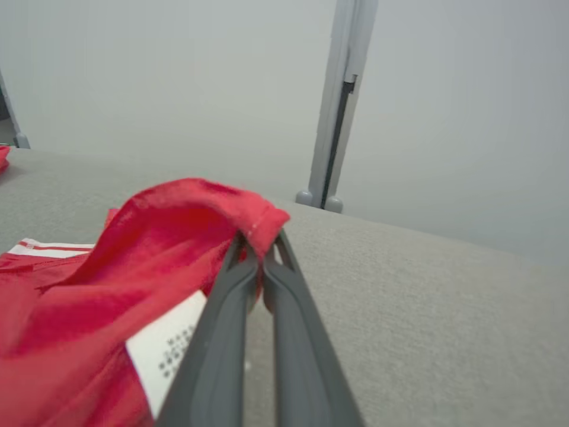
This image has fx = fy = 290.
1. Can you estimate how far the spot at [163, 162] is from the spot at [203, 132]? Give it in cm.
16.2 centimetres.
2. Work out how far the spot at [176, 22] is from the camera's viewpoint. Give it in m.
0.583 metres.
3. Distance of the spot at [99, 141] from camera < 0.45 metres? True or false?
False.
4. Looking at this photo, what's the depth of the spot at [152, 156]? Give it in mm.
770 millimetres.
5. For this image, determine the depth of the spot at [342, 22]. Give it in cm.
51.1 centimetres.
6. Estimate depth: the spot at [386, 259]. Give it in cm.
30.7 centimetres.
